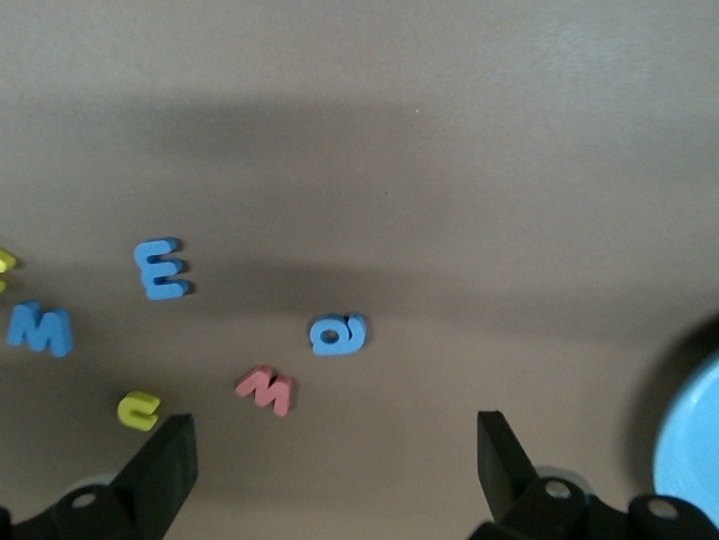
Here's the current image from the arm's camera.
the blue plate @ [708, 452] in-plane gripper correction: Right: 8.7 inches, down: 3.2 inches
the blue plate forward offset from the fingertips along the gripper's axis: 4.6 inches
